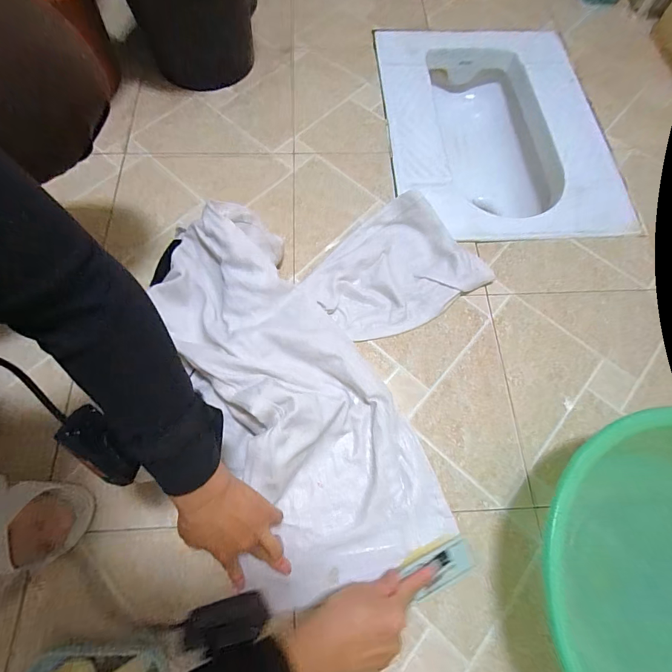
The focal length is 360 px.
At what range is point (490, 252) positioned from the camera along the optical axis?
581 millimetres

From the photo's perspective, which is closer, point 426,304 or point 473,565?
point 473,565

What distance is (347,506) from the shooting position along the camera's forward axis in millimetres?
433

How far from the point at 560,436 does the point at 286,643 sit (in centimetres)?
40.3

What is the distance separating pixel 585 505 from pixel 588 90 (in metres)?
0.80

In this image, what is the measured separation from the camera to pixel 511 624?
398 millimetres

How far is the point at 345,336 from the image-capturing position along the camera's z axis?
50.6cm

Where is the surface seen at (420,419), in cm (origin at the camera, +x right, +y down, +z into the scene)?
(11.3, 11.2, 47.8)

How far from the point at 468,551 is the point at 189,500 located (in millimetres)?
321

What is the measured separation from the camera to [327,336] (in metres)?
0.49

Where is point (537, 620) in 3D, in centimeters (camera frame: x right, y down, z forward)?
(22.9, 32.2, 40.4)

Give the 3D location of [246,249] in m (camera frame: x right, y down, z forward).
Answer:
(-0.123, -0.119, 0.487)

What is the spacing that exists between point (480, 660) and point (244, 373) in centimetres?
41.1

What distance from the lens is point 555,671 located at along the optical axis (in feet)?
1.28

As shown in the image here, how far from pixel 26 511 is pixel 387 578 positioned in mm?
409

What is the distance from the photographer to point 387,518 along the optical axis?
16.82 inches

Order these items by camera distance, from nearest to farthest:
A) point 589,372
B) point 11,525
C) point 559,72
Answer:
point 11,525
point 589,372
point 559,72

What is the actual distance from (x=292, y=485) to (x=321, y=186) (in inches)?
19.08

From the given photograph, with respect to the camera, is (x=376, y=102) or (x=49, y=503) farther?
(x=376, y=102)

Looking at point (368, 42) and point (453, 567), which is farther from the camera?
point (368, 42)

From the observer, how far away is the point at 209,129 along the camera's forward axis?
0.66 m

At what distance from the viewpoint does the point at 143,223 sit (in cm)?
57.4

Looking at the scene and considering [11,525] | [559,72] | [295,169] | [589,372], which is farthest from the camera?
[559,72]
